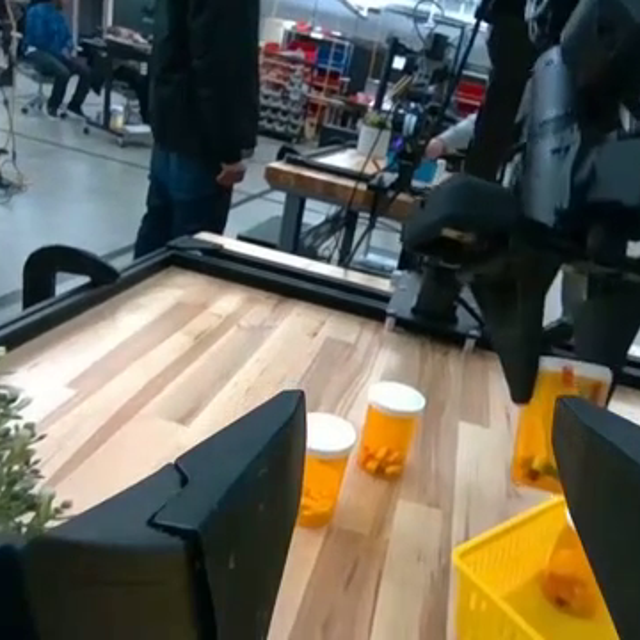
move needed by the fingertips to reach the basket near (x=507, y=612), gripper frame
Measure in centimetres. Positive means left and down and forward. Answer: -5.2, 18.5, 13.1
Sideways, where's the white cap near (x=395, y=399) compared to the fingertips, in centimetres? Positive means left. Answer: 0.4
Along the approach vector, what's the offset from the TCP to the white cap near (x=395, y=399), in centimetres? Answer: 30.8
